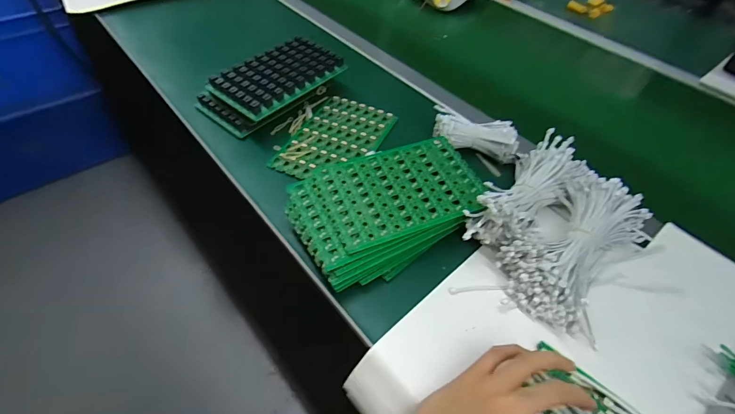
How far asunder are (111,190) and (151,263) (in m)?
0.295

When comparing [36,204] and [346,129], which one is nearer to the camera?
[346,129]

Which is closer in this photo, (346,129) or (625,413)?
(625,413)

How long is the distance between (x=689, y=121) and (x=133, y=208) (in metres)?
1.647

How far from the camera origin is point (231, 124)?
547 mm

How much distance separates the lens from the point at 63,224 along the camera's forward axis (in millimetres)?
1243

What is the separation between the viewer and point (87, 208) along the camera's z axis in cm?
128.0

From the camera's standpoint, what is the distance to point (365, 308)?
0.393 meters

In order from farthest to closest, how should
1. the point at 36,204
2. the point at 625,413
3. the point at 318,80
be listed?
the point at 36,204 > the point at 318,80 > the point at 625,413

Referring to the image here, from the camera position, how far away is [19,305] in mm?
1114

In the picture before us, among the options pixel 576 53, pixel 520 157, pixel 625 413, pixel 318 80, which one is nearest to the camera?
pixel 625 413

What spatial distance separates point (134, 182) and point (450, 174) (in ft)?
4.240

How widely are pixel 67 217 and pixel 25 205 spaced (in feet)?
0.415

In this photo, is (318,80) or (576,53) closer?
(318,80)

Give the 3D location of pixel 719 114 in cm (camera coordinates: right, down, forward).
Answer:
(68.1, -17.9, 71.8)

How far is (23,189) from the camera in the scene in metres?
1.235

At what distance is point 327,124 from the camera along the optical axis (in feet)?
1.850

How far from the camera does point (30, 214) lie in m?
1.220

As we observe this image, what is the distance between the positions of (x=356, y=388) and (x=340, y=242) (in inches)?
5.72

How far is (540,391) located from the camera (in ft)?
0.954

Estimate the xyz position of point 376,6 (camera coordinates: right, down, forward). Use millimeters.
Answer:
(22, -512, 947)

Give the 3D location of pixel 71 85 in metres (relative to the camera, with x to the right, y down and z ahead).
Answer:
(-0.949, -0.389, 1.190)

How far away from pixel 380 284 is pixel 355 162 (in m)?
0.149
